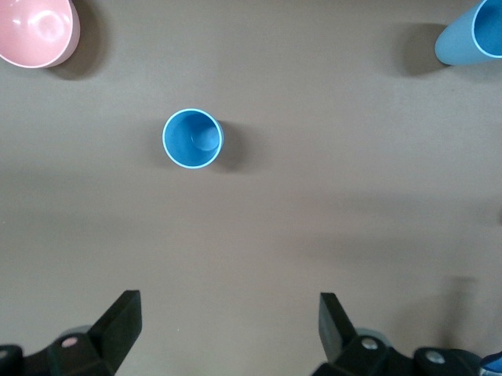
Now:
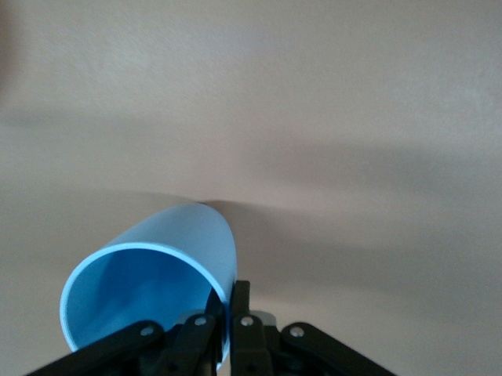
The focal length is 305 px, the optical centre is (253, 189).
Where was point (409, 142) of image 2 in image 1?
[294, 82]
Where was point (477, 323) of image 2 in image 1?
[339, 176]
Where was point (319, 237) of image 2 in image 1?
[257, 132]
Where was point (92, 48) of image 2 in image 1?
[147, 44]
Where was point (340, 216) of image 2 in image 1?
[266, 120]
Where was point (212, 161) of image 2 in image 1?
[203, 96]
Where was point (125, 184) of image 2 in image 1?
[161, 109]
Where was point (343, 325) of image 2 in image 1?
[273, 181]
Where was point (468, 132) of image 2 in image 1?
[320, 77]
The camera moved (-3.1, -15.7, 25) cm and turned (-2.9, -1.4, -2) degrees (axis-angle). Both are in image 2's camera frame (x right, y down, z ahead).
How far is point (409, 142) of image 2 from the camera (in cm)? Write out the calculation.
In image 1: (294, 82)
Lens distortion: small
With the camera's turn undone = (294, 82) rotated by (2.9, 1.4, 2) degrees = (307, 66)
Parallax in x = 307 − 409 = -102 px
Pixels from centre = 307 − 253 = 54 px
Depth = (focal length × move right − pixels from centre × move ahead) / parallax = (305 × (-3.1) − 54 × 25) / (-102) = (-945.5 − 1350) / (-102) = -2295.5 / (-102) = 22.5 cm
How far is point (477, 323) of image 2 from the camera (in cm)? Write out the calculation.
In image 1: (339, 176)
Lens distortion: small
With the camera's turn undone = (339, 176) rotated by (2.9, 1.4, 2) degrees = (348, 164)
Parallax in y = 164 − 323 = -159 px
Pixels from centre = 164 − 189 = -25 px
Depth = (focal length × move down − pixels from centre × move ahead) / parallax = (305 × (-15.7) − (-25) × 25) / (-159) = (-4788.5 − (-625)) / (-159) = -4163.5 / (-159) = 26.2 cm
